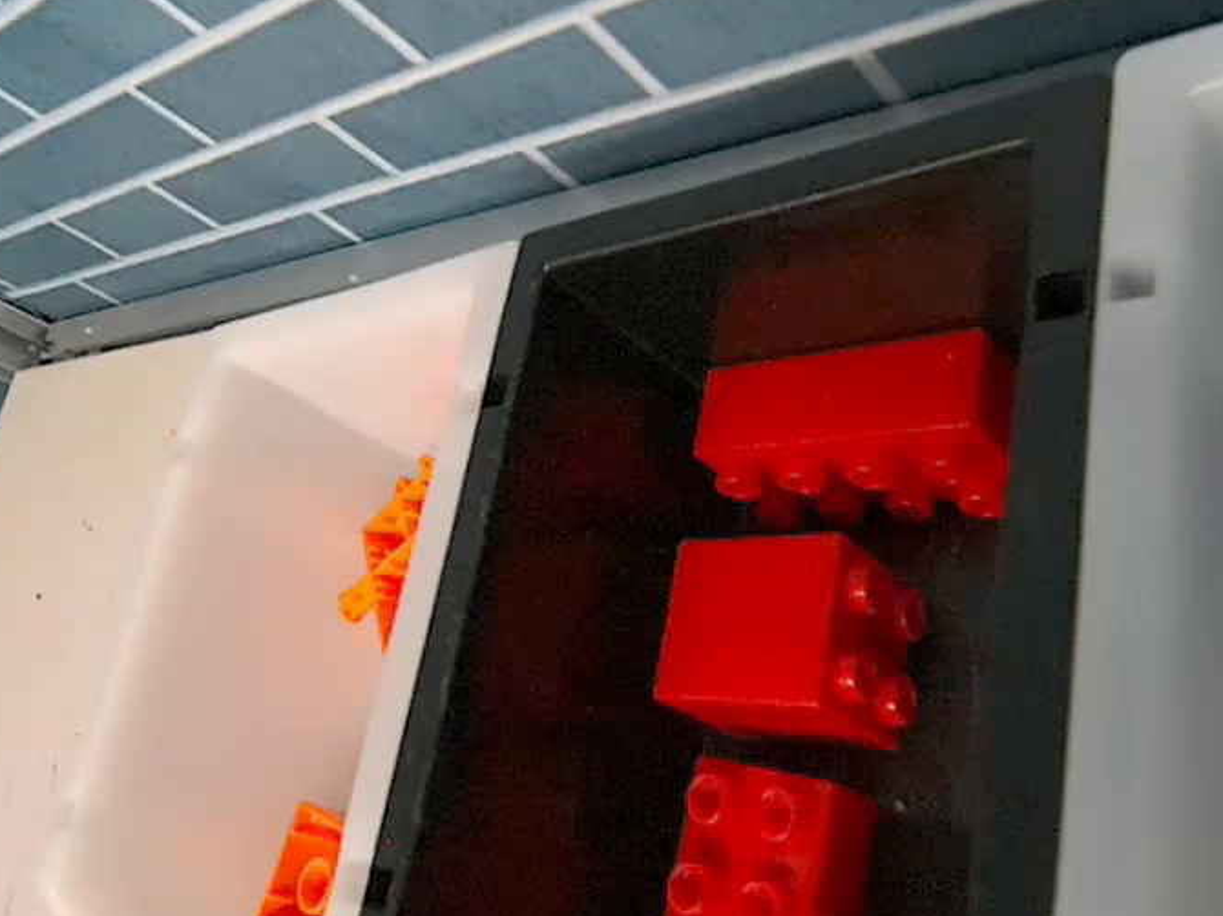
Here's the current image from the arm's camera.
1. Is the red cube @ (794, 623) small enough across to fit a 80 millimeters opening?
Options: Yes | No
Yes
